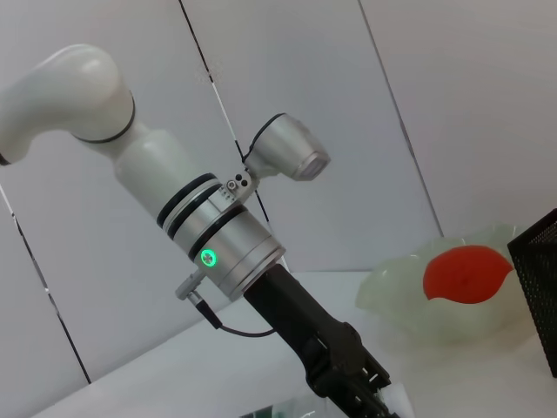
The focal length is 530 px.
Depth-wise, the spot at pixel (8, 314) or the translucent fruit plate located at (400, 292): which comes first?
translucent fruit plate located at (400, 292)

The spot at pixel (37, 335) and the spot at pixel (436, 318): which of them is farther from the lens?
spot at pixel (37, 335)

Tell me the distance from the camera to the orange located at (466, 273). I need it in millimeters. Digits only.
533

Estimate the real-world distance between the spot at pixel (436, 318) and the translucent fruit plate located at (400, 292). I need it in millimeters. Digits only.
119

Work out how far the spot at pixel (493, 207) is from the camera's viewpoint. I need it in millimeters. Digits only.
623

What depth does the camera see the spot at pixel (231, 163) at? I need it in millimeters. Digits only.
1033

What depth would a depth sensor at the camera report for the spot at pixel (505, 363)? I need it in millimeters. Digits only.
444

